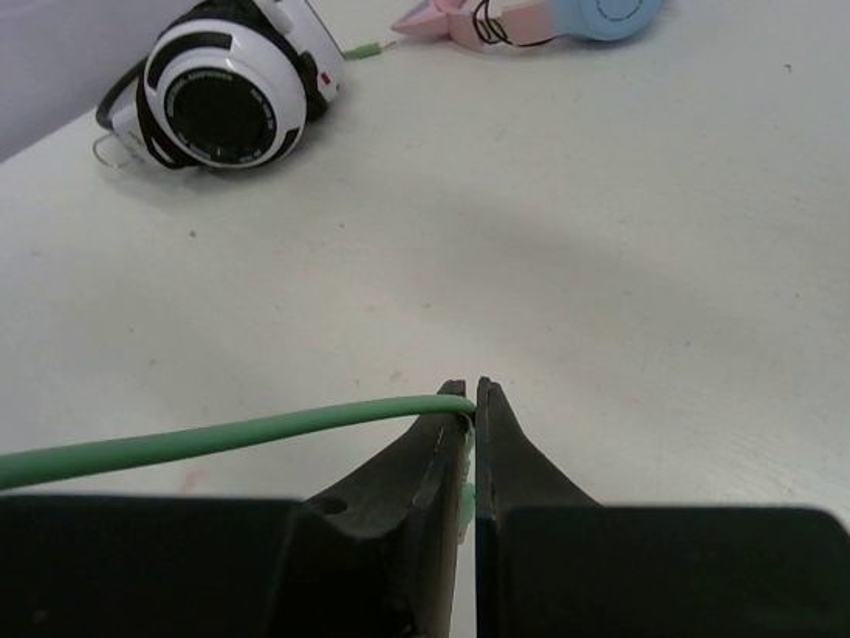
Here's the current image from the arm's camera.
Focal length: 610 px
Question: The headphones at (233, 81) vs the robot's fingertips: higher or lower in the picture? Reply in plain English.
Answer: In the picture, the headphones at (233, 81) appears higher than the robot's fingertips.

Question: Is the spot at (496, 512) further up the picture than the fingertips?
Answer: No.

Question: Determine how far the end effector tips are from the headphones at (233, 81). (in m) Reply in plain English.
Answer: From the fingertips, the distance to the headphones at (233, 81) comes to 0.314 meters.

